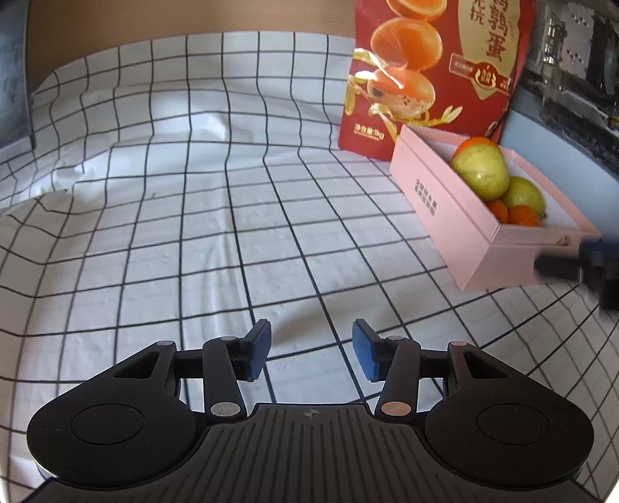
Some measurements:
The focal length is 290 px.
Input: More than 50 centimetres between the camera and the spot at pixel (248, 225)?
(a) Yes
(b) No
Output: b
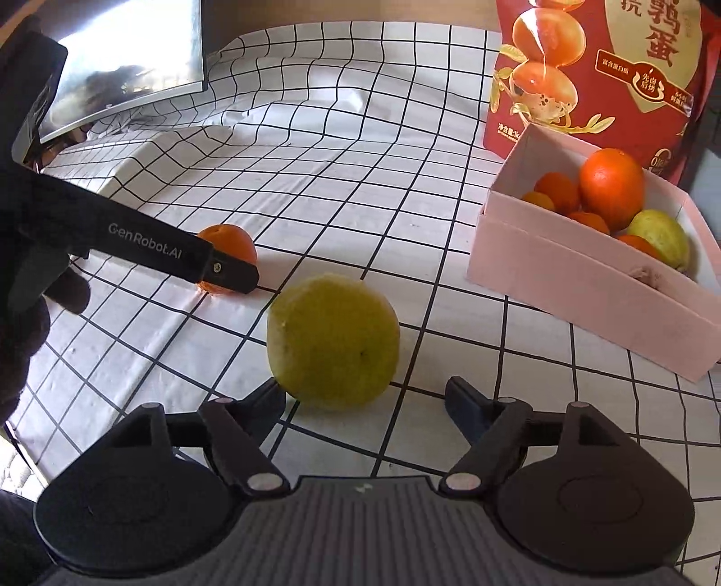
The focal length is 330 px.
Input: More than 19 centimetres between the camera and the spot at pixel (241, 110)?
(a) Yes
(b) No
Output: a
